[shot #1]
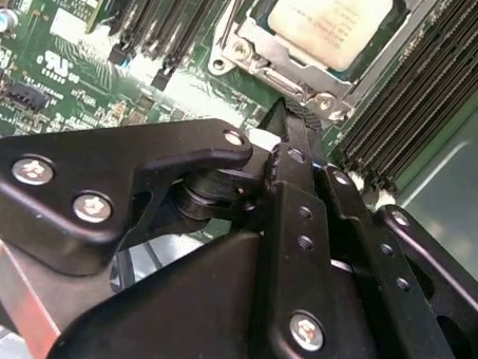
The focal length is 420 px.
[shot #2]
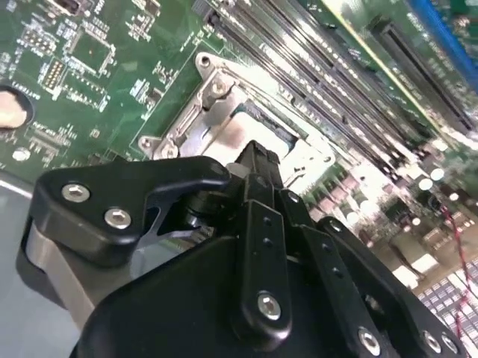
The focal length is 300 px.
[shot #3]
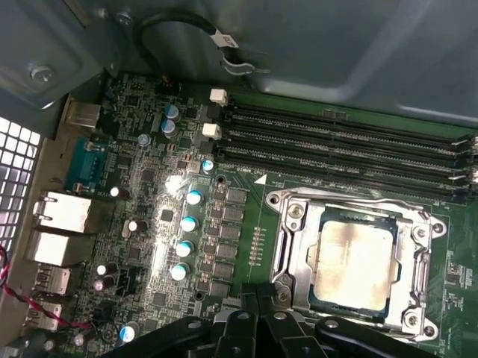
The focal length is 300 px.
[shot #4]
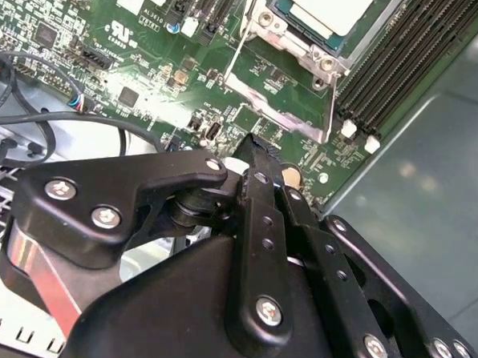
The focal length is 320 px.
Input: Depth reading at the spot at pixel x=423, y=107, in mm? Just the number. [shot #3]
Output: 169
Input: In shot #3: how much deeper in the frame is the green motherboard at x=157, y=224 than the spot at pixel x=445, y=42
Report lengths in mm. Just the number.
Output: 55
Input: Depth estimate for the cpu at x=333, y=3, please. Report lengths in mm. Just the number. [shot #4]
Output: 178
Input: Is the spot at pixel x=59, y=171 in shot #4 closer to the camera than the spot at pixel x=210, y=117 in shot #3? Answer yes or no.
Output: yes
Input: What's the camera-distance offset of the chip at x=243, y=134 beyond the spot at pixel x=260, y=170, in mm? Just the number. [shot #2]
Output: 26
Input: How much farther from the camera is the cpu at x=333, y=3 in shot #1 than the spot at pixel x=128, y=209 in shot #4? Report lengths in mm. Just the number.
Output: 94
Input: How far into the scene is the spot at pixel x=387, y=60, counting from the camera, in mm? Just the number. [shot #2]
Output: 159
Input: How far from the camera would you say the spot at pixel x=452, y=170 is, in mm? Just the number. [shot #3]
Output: 169
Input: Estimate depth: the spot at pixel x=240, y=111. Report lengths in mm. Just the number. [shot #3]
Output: 178
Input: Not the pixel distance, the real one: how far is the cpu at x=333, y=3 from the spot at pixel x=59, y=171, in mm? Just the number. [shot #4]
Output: 172
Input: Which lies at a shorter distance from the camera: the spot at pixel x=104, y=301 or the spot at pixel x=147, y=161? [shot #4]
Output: spot at pixel x=104, y=301
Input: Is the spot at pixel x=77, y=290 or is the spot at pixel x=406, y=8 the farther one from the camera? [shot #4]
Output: spot at pixel x=406, y=8
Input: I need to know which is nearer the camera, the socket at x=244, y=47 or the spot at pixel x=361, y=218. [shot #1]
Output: spot at pixel x=361, y=218
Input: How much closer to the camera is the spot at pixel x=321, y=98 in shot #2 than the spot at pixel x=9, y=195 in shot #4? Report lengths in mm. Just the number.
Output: 36
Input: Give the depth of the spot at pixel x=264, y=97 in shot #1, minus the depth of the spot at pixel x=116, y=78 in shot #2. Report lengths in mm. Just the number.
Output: 53
